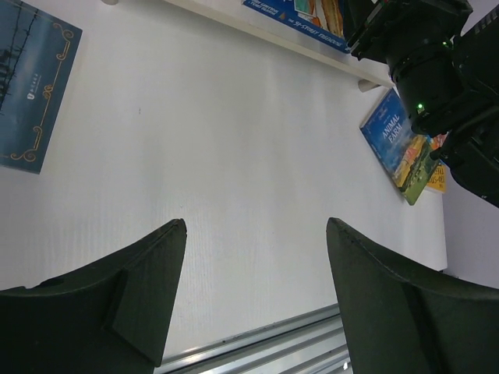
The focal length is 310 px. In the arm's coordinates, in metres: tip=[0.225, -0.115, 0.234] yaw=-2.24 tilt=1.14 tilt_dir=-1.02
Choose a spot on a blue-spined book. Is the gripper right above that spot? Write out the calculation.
Blue-spined book: at (39, 44)
Going straight down, the gripper lands at: (134, 231)
Error right in the image ≈ -0.100 m
Error up in the image ≈ 0.165 m
Image right, in the arm's axes = (cos(yaw), sin(yaw)) = (cos(-2.24), sin(-2.24)) = (-0.620, -0.784)
Image up, in the arm's axes = (-sin(yaw), cos(yaw)) = (0.784, -0.620)
Move = error right × image right + error up × image up = -0.100 × (-0.620, -0.784) + 0.165 × (0.784, -0.620) = (0.191, -0.024) m
Target = tip + move = (0.225, -0.115) + (0.191, -0.024) = (0.416, -0.139) m
Length of the move = √(0.191² + (-0.024)²) = 0.193 m
Lined up (within 0.02 m)? 0.193 ≥ 0.02, so no
